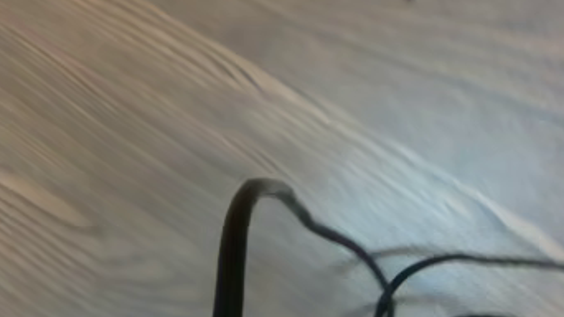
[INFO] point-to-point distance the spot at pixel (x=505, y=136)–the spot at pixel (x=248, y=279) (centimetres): 20.6
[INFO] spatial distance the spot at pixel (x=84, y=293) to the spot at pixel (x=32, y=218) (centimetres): 7.0
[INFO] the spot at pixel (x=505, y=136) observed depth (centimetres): 39.2
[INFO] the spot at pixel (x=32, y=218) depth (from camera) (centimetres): 38.7
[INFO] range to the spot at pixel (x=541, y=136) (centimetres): 39.2
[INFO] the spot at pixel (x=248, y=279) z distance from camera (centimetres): 38.1
